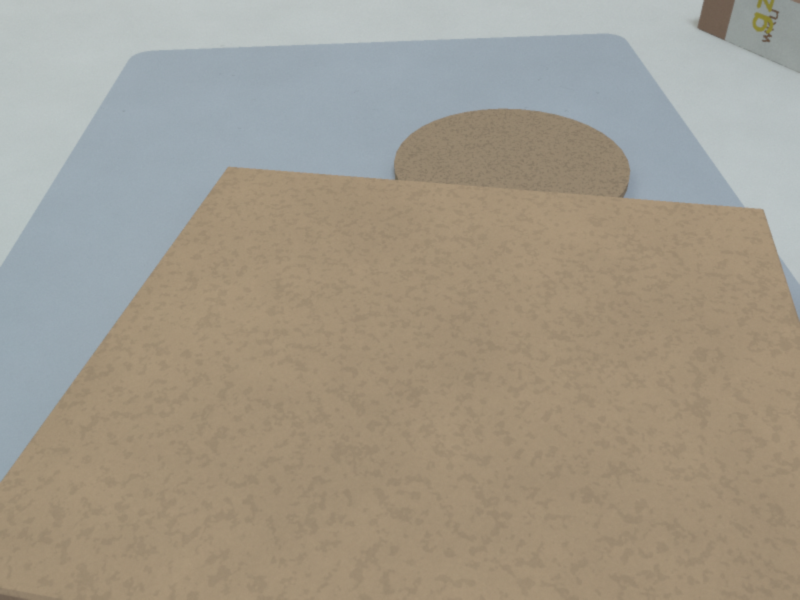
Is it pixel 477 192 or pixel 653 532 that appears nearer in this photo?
pixel 653 532

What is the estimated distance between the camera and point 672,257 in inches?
8.08

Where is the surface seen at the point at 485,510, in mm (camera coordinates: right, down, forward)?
(17, 41, 145)

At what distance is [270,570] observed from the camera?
0.14 meters

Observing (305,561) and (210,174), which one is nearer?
(305,561)

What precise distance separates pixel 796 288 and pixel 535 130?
0.12 metres

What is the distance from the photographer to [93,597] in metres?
0.13

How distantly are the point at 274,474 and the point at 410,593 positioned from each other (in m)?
0.04

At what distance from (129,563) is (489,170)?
18.9 cm

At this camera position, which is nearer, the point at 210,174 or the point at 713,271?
the point at 713,271

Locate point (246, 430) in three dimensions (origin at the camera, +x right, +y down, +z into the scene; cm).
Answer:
(-3.4, 2.8, 16.2)

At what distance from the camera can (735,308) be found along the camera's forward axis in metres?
0.19

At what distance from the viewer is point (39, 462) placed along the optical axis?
15.7 cm

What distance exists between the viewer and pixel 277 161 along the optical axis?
0.29 metres

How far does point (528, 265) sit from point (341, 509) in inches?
3.55

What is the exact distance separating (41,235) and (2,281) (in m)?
0.03

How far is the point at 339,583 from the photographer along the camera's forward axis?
0.13 meters

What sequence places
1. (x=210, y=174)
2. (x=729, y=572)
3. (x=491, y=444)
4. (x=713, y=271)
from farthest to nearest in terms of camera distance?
(x=210, y=174)
(x=713, y=271)
(x=491, y=444)
(x=729, y=572)

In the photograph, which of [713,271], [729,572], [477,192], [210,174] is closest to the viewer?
[729,572]

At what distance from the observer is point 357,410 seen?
0.17 metres

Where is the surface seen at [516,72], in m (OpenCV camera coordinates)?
(0.056, -0.108, 0.354)

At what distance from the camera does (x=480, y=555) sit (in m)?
0.14

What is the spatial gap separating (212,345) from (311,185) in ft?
0.25
